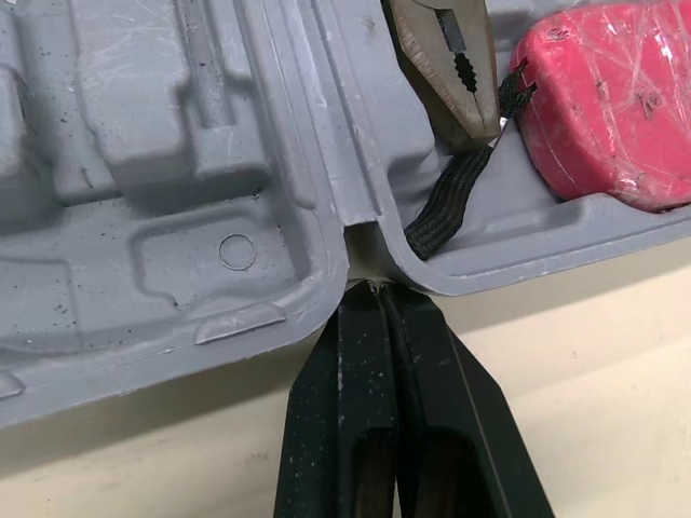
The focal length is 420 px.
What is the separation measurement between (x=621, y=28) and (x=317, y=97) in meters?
0.085

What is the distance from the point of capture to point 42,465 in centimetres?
8.4

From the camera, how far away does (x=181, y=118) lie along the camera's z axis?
0.277 feet

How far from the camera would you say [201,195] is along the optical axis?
9.3 cm

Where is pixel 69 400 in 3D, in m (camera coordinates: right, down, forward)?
(-0.044, 0.022, 0.065)

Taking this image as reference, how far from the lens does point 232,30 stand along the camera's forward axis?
90 millimetres

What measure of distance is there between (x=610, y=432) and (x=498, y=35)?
0.362ft

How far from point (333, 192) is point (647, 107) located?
8.7 centimetres

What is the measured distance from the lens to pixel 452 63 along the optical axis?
0.324ft

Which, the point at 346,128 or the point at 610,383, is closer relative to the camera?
the point at 346,128

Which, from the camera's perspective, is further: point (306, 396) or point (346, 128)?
point (346, 128)

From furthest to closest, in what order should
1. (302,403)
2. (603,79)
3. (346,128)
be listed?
(603,79)
(346,128)
(302,403)

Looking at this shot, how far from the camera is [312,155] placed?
83 millimetres

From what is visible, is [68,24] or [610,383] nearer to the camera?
[68,24]

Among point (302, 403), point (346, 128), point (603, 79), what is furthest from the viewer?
point (603, 79)

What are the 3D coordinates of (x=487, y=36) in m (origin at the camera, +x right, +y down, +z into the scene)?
(0.034, -0.055, 0.103)

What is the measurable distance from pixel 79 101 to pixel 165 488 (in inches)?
3.19

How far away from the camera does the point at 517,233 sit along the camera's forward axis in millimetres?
108

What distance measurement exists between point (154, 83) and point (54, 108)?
0.022m

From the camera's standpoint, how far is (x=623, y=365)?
0.115m

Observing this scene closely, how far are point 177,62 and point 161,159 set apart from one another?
2.1cm

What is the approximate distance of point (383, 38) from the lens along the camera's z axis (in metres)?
0.093

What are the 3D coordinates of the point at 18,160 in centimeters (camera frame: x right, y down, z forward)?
(-6.0, -1.8, 7.6)
